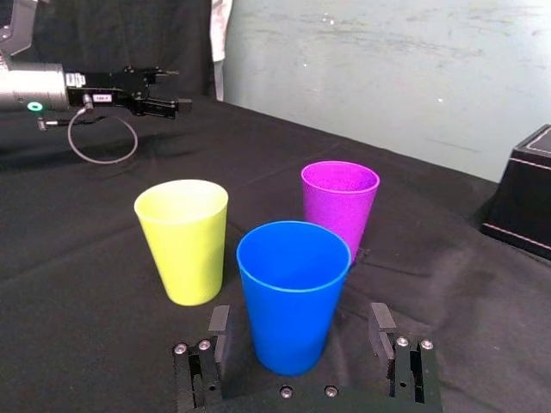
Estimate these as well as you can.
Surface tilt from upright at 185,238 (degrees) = 8
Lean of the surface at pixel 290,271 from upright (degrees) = 8
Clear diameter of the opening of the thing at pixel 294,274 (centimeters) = 6.4
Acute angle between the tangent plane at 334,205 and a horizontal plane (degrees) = 84
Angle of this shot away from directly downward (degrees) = 60
